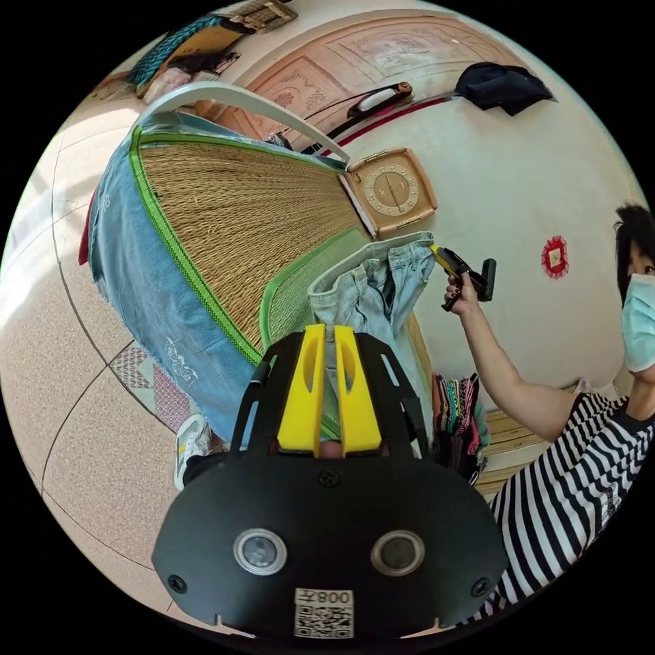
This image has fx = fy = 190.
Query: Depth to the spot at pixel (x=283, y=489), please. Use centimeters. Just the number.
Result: 4.4
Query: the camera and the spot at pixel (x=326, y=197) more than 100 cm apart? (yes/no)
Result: No
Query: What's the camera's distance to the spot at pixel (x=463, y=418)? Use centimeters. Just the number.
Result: 118.4
